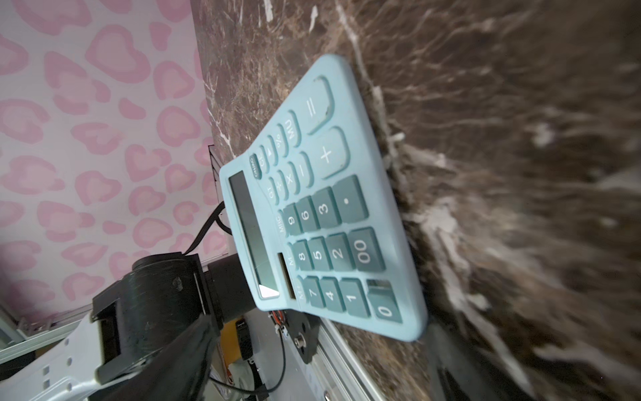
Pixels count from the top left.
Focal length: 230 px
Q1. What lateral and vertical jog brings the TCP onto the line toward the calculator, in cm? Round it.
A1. right: 0 cm, up: 2 cm

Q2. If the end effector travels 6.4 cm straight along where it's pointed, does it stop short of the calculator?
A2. no

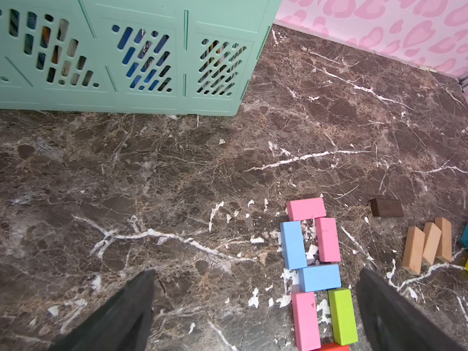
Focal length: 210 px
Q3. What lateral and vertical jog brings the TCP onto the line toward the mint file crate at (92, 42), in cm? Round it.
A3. left: 16 cm, up: 9 cm

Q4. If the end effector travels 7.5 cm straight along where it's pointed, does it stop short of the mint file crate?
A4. yes

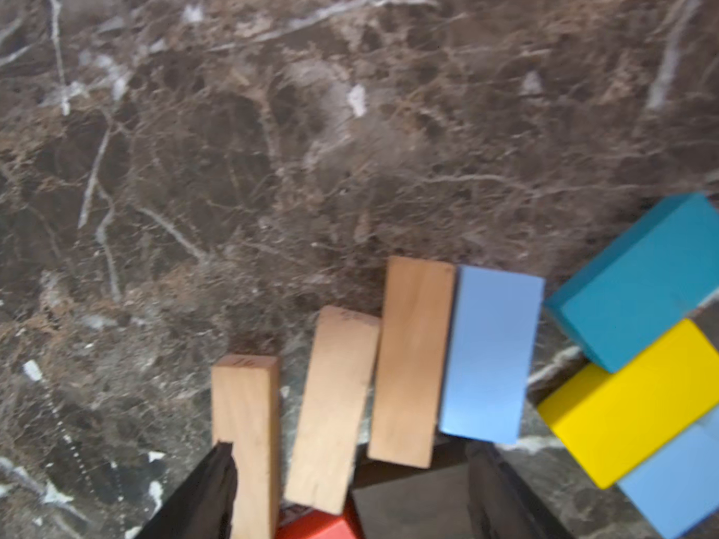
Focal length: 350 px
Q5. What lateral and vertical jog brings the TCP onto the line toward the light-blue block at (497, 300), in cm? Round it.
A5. right: 5 cm, up: 2 cm

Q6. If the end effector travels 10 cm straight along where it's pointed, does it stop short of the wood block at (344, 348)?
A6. no

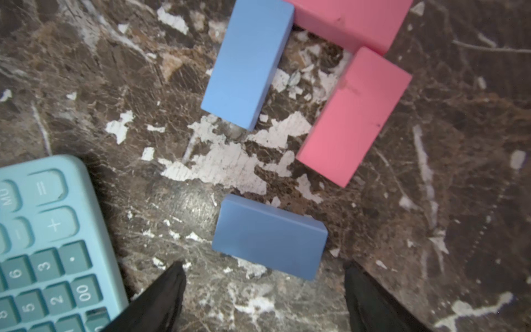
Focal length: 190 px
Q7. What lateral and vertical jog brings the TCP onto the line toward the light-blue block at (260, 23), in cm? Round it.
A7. left: 0 cm, up: 11 cm

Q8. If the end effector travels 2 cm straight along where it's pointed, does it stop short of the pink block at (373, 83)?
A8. yes

